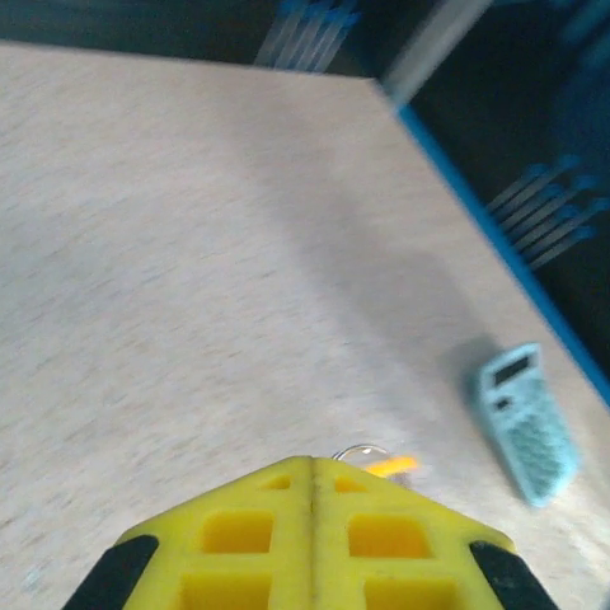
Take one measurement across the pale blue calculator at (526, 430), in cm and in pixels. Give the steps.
Real span: about 14.7 cm
Endpoints: (500, 355), (550, 498)
Span in pixels = sqrt((550 - 500)^2 + (498 - 355)^2) = 151 px
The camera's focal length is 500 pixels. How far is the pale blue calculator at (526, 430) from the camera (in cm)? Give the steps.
Distance from the camera = focal length * real span / span in pixels = 500 * 14.7 / 151 = 48.7 cm
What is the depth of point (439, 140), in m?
0.801
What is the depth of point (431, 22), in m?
0.722
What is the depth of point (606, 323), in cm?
68.1
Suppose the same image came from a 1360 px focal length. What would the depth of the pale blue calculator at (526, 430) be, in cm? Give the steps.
Distance from the camera = focal length * real span / span in pixels = 1360 * 14.7 / 151 = 132.4 cm
